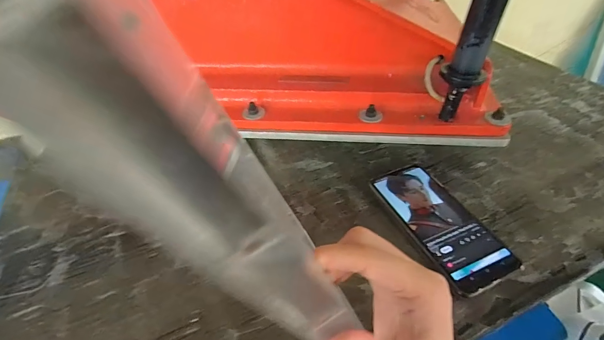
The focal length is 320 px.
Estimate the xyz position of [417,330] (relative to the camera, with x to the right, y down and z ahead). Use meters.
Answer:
(0.060, 0.084, 0.170)

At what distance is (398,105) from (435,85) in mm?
49

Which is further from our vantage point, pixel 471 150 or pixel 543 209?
pixel 471 150

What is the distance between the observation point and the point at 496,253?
31.8 cm

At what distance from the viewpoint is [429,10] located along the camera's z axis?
1.560 feet

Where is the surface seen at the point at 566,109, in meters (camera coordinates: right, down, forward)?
(0.412, -0.094, 0.504)

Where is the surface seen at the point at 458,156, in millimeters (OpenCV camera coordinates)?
(212, -19, 439)

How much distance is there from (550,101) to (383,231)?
40.0cm

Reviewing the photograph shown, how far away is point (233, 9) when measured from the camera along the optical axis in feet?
1.374

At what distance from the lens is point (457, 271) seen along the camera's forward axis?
0.305m

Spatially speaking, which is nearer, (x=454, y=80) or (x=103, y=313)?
(x=103, y=313)

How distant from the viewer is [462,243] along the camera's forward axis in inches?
12.89

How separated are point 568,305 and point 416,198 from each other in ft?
0.661

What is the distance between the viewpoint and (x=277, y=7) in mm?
411

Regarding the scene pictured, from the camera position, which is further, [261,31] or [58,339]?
[261,31]

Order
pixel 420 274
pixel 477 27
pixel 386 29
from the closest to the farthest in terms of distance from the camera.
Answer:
pixel 420 274 → pixel 477 27 → pixel 386 29

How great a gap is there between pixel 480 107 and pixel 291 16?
26.3cm

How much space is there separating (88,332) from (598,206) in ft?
1.744

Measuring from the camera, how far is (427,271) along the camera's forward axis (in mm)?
188

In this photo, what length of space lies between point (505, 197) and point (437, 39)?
20.6 centimetres

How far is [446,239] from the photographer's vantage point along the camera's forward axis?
0.331 meters

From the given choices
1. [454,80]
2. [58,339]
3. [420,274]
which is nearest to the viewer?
[420,274]

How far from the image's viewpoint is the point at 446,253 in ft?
1.047
